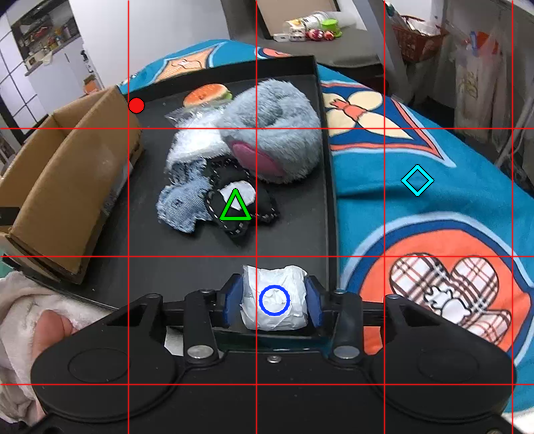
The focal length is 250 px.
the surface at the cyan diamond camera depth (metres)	0.192
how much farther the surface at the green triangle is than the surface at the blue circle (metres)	0.068
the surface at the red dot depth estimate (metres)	0.376
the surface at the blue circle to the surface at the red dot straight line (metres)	0.440
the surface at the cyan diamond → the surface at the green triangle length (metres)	0.157
